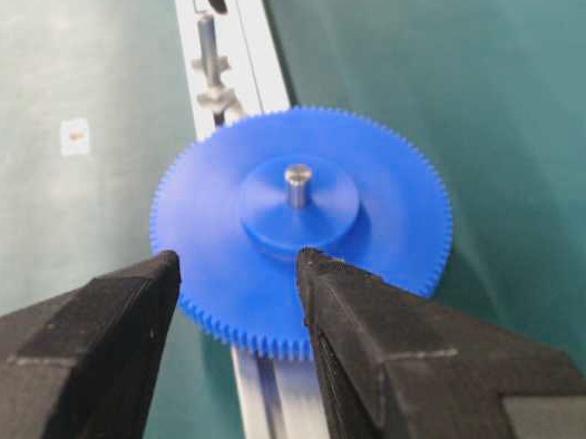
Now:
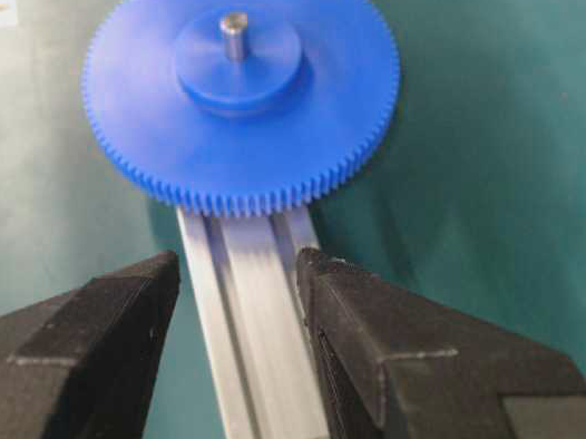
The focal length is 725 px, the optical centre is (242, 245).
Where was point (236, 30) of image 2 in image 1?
[300, 182]
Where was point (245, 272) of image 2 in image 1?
[295, 415]
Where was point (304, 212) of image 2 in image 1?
hidden
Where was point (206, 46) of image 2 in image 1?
[269, 193]
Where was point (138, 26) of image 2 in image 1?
[206, 169]
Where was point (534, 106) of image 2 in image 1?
[582, 265]
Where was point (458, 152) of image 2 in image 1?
[507, 305]
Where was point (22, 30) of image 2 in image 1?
[93, 159]
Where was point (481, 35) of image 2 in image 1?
[530, 192]
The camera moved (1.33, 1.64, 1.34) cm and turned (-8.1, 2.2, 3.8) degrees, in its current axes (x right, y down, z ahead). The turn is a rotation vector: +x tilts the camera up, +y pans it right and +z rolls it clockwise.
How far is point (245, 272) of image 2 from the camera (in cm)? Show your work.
Same point in image 1: (295, 415)
Lens distortion: small
Without the rotation = (295, 415) rotated by (8.1, -2.2, -3.8) degrees = (274, 307)
Parallax in y = 307 − 272 = 35 px
Pixels from centre = 307 − 245 = 62 px
Depth = (focal length × move down − pixels from centre × move ahead) / parallax = (725 × 1.64 − 62 × 1.34) / 35 = (1189 − 83.08) / 35 = 1105.92 / 35 = 31.6 cm
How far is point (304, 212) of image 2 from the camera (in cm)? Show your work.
Same point in image 1: hidden, so can't triangulate
Depth ≈ 33.8 cm
